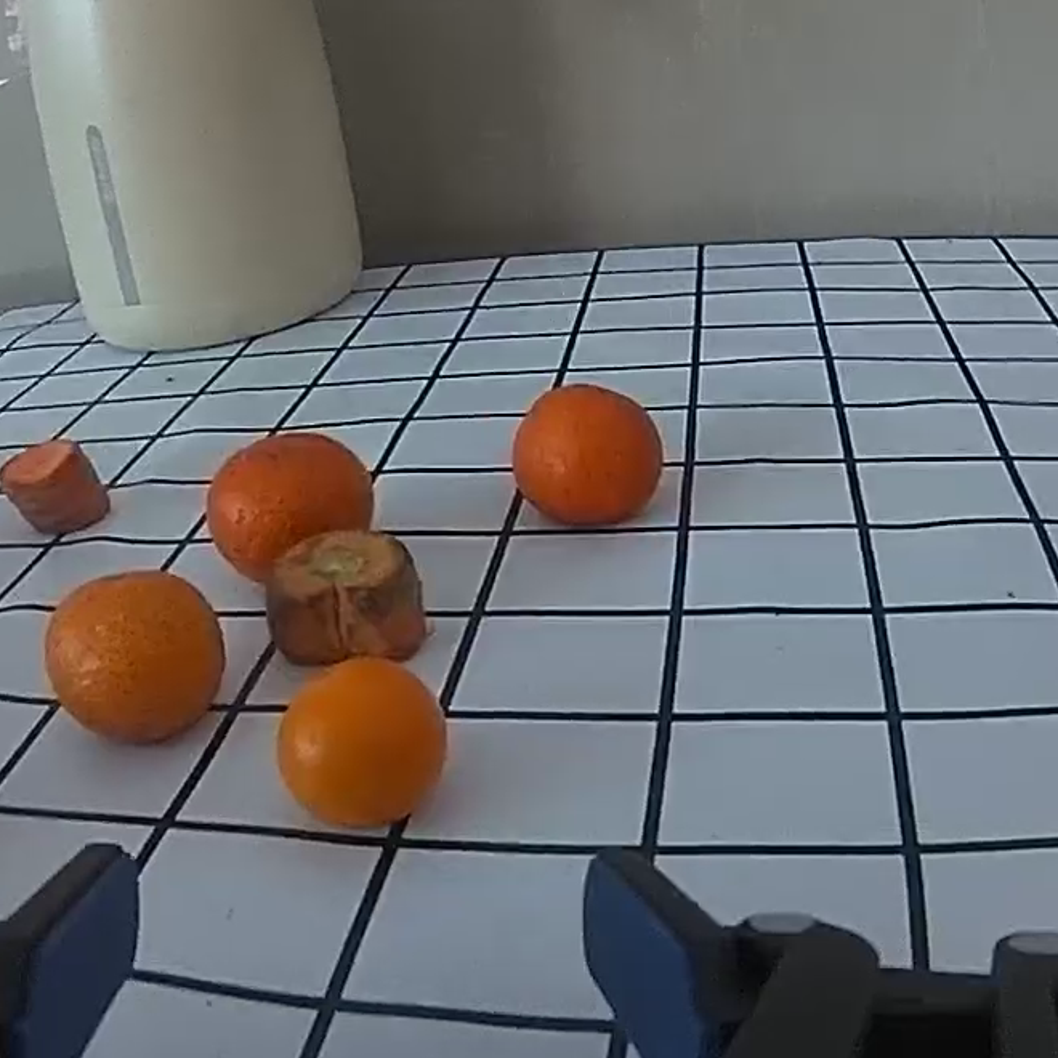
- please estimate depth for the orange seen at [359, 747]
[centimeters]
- The camera is 21.2 centimeters from the orange seen at [359, 747].
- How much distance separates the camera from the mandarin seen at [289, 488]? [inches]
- Estimated at 11.5 inches.
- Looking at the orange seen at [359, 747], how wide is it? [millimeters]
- 31 millimeters, roughly.
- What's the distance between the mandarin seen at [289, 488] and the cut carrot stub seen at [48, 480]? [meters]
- About 0.099 meters, straight-line.
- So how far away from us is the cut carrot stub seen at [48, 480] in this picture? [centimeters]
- 35.4 centimeters from the camera.
